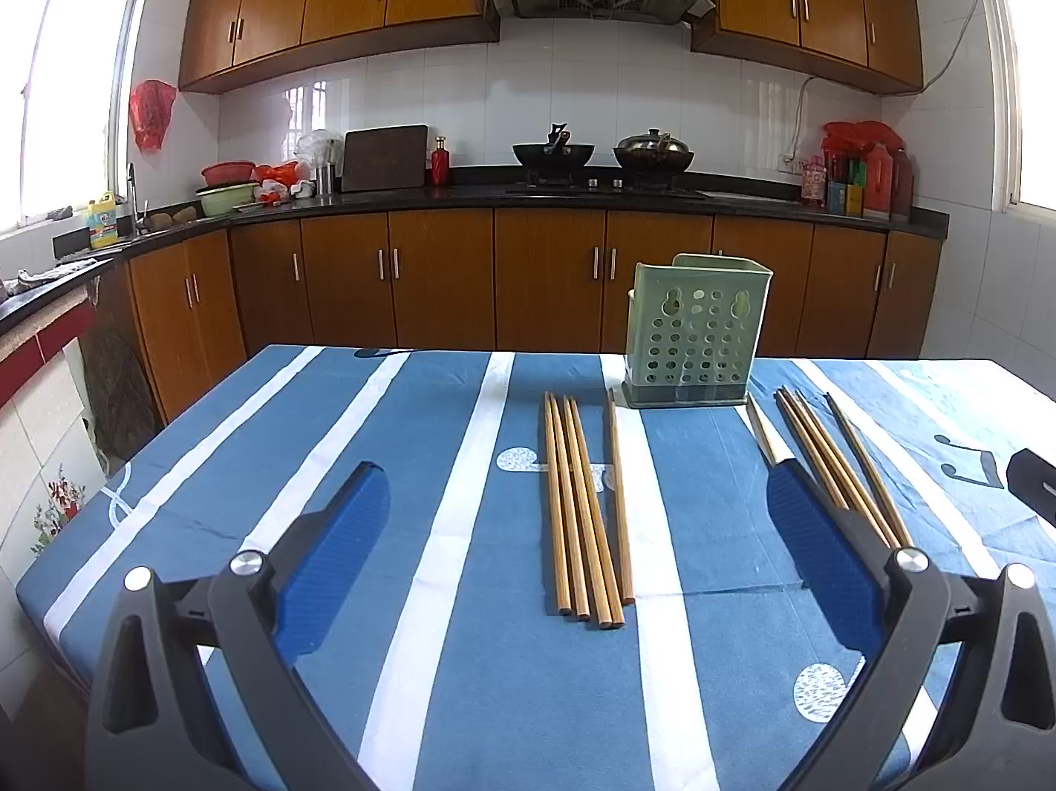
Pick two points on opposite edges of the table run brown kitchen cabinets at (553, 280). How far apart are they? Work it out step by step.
Real size ≈ 36.7 cm
Edge pixels: (495, 280), (602, 281)
Size in the image = √((602 - 495)² + (281 - 280)²) = 107 px
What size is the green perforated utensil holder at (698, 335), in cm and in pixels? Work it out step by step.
Real size ≈ 15.4 cm
Edge pixels: (686, 406), (705, 255)
Size in the image = √((705 - 686)² + (406 - 255)²) = 152 px
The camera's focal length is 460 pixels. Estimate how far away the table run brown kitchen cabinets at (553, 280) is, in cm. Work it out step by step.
Depth = focal length × real size / size in the image = 460 × 36.7 / 107 = 157.8 cm
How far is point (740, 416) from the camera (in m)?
0.433
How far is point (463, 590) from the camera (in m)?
0.229
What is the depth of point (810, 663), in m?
0.176
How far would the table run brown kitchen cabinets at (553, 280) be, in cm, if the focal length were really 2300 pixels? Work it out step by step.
Depth = focal length × real size / size in the image = 2300 × 36.7 / 107 = 788.9 cm
